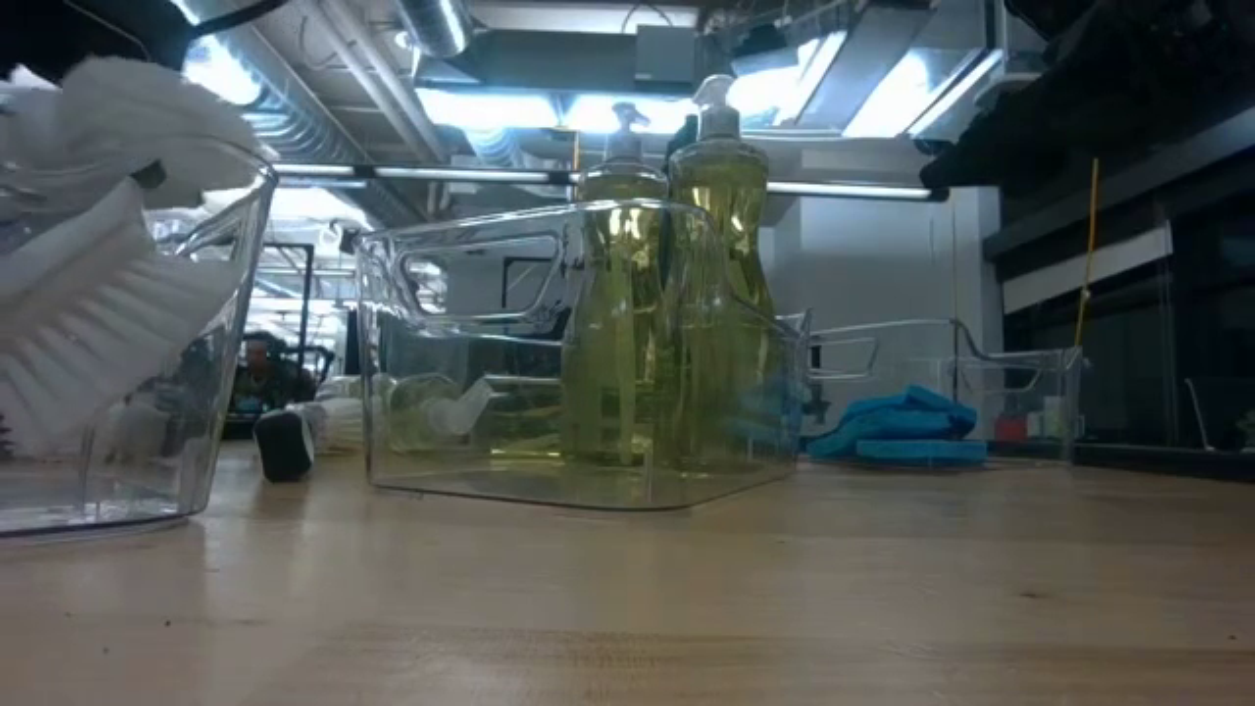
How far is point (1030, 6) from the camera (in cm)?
36.0
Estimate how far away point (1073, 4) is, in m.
0.339
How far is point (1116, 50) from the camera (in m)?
0.288
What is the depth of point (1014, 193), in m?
0.418
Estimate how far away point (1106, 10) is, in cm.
28.4
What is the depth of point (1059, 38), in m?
0.361
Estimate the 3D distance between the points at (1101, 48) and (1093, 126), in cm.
3.5
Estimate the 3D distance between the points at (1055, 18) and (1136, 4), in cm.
4.4
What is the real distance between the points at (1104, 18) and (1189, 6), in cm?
3.0
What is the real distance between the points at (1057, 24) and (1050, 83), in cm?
8.5
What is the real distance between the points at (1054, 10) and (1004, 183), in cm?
9.2
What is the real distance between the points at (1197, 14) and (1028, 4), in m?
0.120
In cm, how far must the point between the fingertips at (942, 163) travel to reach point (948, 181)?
2.9
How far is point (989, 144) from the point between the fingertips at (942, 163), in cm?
3.4
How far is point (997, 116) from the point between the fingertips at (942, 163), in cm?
3.8
